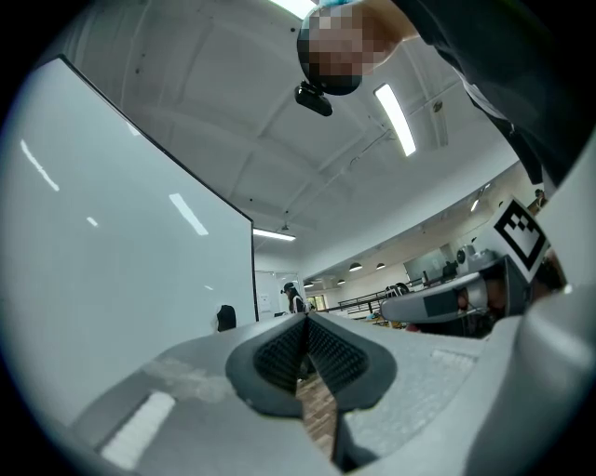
Going by depth from the camera, is the spot at pixel (x=333, y=239) the nearer one relative to the spot at pixel (x=332, y=274)?
Yes
depth of the spot at pixel (x=261, y=131)
(Unit: feet) Answer in a sentence.
The camera is 6.7 feet from the spot at pixel (x=261, y=131).
closer to camera: the spot at pixel (x=385, y=173) or the spot at pixel (x=291, y=164)? Answer in a sentence.
The spot at pixel (x=291, y=164) is the nearer one.
What distance separates the spot at pixel (x=302, y=229) from the camera, in feet? Answer in a sentence.
Its depth is about 14.8 feet.
The spot at pixel (x=266, y=197) is how far from the camera, in feet? Tell me briefly.
11.6 feet.
Determine the distance from the spot at pixel (x=291, y=164) to the spot at pixel (x=261, y=131). (Unit: feet) Tell me briefly.
roughly 2.8 feet
